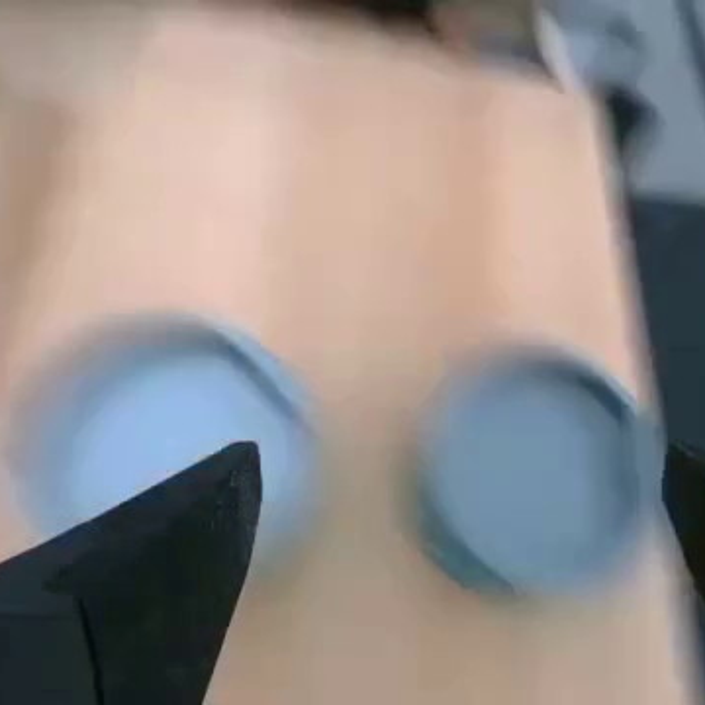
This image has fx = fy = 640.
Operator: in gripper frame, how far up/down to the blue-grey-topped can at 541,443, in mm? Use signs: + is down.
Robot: 27
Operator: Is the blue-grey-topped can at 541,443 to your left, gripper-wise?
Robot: No.
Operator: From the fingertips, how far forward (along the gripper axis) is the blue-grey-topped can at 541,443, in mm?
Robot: 58
